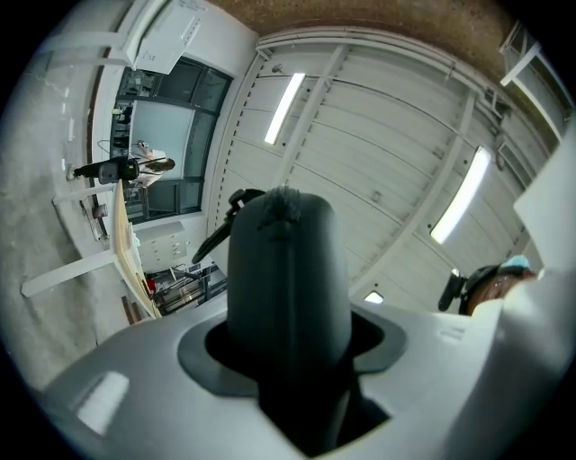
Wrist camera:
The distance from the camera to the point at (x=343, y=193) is 1.844 m.
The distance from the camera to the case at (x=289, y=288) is 0.076 m.
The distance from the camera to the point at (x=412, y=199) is 1.373 m.
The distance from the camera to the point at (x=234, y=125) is 2.443 m.
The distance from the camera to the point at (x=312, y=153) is 1.912 m.
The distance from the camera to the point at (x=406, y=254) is 1.567 m.
